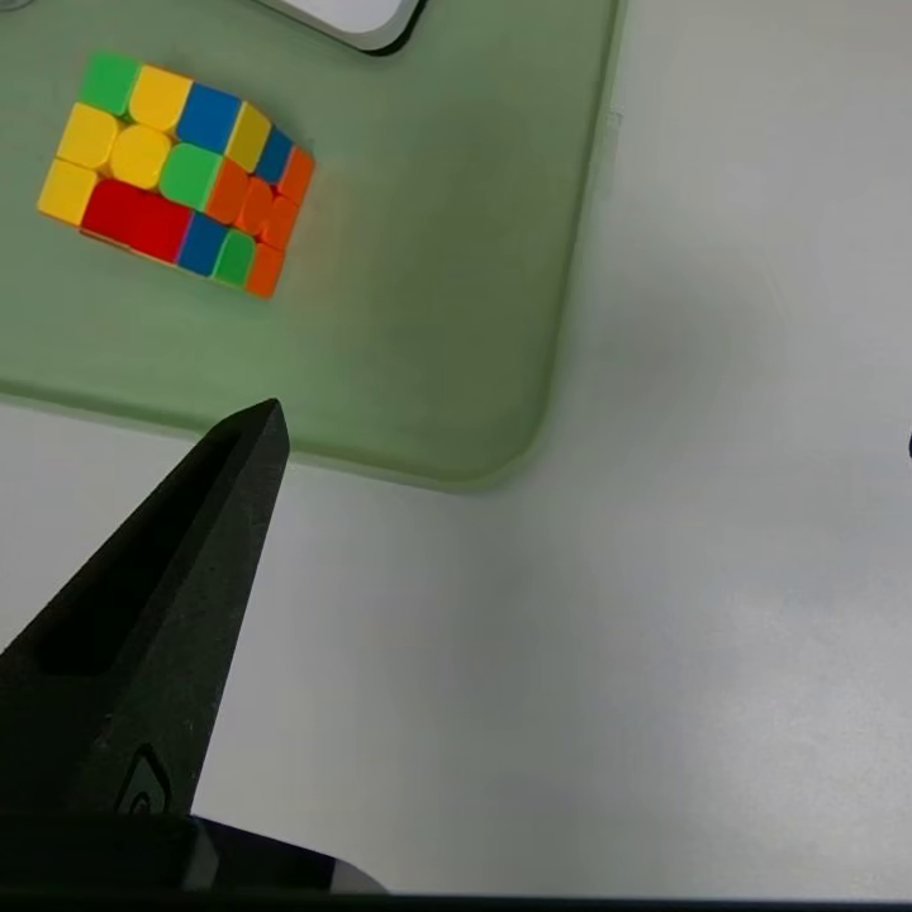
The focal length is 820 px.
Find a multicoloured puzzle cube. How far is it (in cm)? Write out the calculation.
Position in the image: (179, 179)
Edges: (151, 258), (212, 87)
Apparent span = √((212 − 151)² + (258 − 87)²) = 182 px
True span ≈ 5.5 cm
Depth = focal length × true span / apparent span = 820 × 5.5 / 182 = 24.8 cm
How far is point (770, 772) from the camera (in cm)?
27.4
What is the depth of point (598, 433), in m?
0.28
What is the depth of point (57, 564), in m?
0.32
